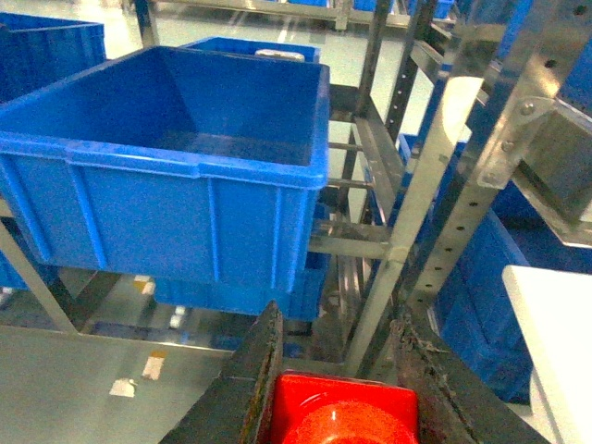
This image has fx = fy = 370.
How much farther the point at x=307, y=363 is than the point at x=485, y=361 from the camera: 22 centimetres.
From the point at x=475, y=412 to the point at x=339, y=386 it is 3 centimetres.
In this image, the depth of the point at x=475, y=412 is roughly 6 centimetres.
The depth at the point at x=339, y=386 is 8 centimetres.
Looking through the camera, the point at x=260, y=424 is about 7 centimetres away.
Relative to the camera, the point at x=551, y=104 sits at a depth of 43 centimetres.
The real-world distance between the point at x=485, y=361 and the point at x=260, y=424 is approximately 68 centimetres.
